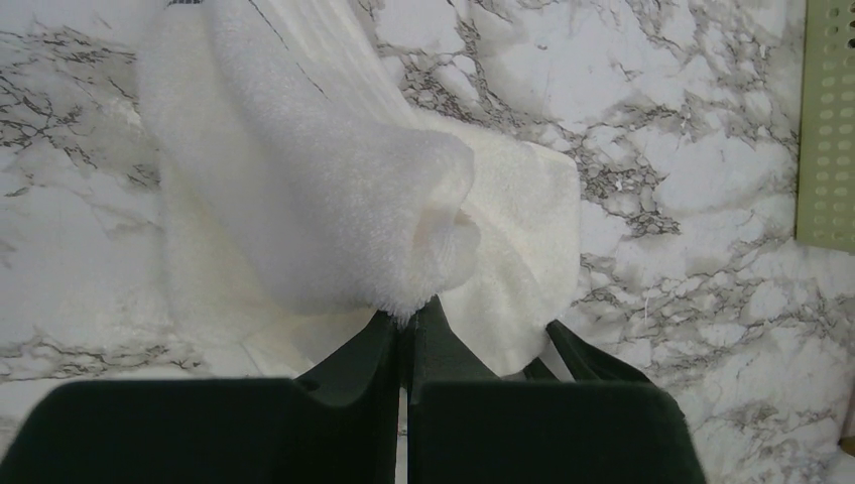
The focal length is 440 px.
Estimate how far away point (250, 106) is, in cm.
18.0
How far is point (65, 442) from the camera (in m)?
0.031
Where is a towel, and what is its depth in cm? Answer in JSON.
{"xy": [354, 206], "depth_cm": 14.3}
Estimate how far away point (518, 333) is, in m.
0.314
